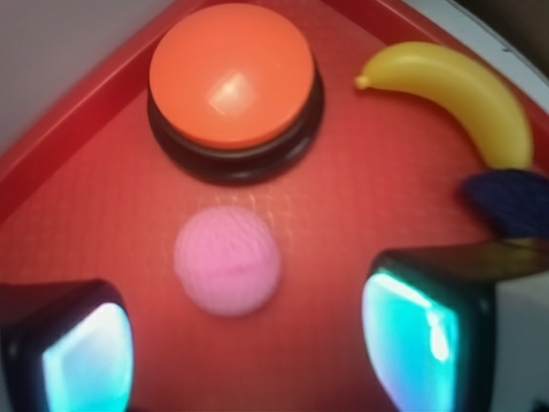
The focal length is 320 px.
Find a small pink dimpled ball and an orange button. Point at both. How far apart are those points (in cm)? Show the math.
Small pink dimpled ball: pixel (228, 255), depth ≈ 11.7 cm
Orange button: pixel (232, 69), depth ≈ 13.0 cm
Difference in the image plane ≈ 7.3 cm
Depth difference = 13.0 - 11.7 = 1.3 cm
Total distance = √(difference in the image plane² + depth difference²) = √(7.3² + 1.3²) = 7.4 cm
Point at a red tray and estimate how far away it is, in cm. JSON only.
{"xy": [86, 200], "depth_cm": 15.8}
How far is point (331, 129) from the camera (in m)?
0.160
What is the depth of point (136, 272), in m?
0.148
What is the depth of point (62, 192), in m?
0.160
